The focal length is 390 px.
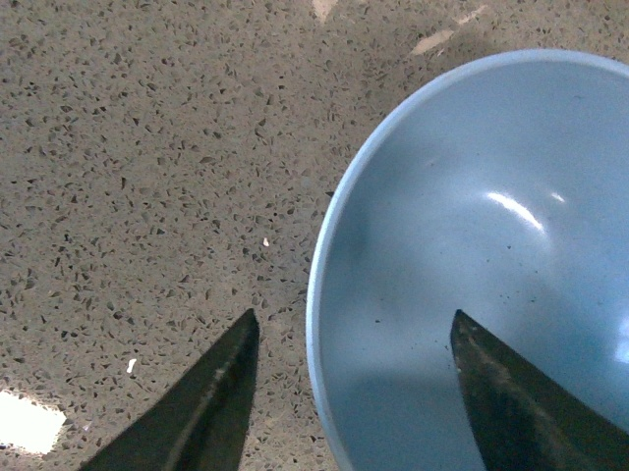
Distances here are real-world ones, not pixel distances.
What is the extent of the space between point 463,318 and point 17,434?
0.440ft

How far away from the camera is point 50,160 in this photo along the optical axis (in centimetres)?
12.6

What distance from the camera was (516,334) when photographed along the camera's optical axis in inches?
5.83

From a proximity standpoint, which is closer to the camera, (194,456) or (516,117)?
(194,456)

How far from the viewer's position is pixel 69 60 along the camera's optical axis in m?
0.129

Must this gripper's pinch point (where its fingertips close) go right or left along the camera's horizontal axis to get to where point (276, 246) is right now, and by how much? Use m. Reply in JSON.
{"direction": "left", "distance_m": 0.022}

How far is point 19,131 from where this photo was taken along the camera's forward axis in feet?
0.408

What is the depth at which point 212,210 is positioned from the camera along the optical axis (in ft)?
0.440

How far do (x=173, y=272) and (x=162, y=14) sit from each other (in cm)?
9.0

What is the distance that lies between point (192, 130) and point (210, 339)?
7.2 centimetres

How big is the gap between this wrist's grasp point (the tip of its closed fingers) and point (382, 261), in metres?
0.042

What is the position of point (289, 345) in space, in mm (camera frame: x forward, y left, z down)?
(136, 9, 36)

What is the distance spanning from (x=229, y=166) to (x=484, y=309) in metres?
0.107

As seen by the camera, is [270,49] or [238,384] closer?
[238,384]

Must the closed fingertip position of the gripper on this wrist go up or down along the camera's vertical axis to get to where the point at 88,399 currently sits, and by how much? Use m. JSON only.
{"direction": "down", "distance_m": 0.029}

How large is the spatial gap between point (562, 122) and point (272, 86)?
0.313 feet

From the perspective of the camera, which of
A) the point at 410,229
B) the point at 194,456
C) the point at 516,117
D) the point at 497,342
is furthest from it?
the point at 410,229

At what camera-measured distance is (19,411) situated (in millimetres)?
119

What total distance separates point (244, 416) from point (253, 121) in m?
0.097

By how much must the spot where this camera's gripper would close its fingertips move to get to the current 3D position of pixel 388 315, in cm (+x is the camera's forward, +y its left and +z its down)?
(3.6, -1.7, 0.5)

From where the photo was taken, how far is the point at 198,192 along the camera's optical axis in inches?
5.26

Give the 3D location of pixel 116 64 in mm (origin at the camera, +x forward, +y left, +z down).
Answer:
(132, 67, -60)

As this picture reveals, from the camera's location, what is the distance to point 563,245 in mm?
148

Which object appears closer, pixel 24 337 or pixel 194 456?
pixel 194 456

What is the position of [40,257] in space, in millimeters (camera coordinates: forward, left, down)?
(123, 87, 5)

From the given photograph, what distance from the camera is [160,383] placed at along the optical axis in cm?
12.7

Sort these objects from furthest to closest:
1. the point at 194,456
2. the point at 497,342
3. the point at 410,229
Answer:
the point at 410,229, the point at 497,342, the point at 194,456
